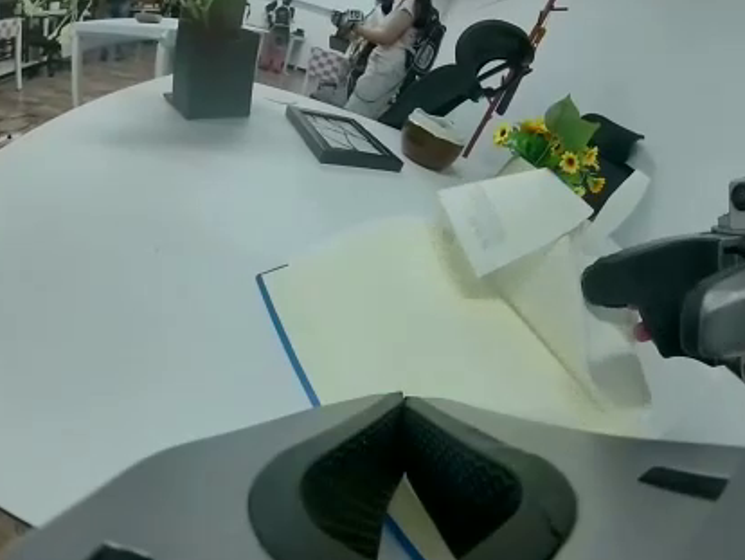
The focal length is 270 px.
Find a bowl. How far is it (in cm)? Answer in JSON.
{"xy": [434, 144], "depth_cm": 37.0}
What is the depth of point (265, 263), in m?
0.141
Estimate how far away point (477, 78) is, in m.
0.556
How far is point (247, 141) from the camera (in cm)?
24.1
